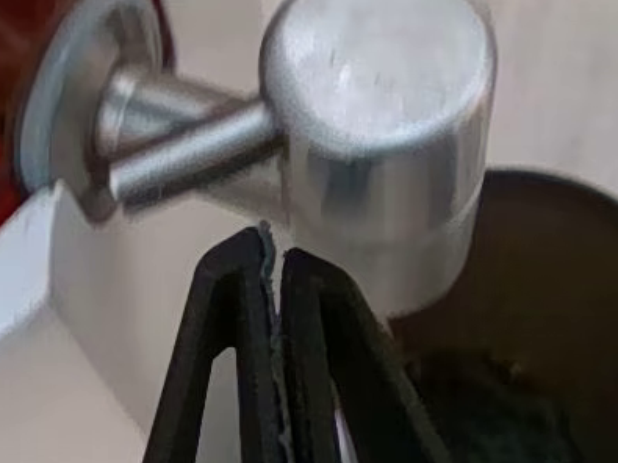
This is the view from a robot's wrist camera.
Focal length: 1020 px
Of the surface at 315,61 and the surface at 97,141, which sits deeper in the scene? the surface at 97,141
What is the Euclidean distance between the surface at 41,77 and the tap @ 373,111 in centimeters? ~5.7 centimetres
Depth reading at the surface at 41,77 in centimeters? ~14.9 centimetres
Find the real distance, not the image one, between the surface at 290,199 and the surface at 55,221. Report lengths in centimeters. ~4.6 centimetres
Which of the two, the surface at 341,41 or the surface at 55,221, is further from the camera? the surface at 55,221
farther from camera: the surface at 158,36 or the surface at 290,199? the surface at 158,36
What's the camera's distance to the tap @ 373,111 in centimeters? ~11.7 centimetres
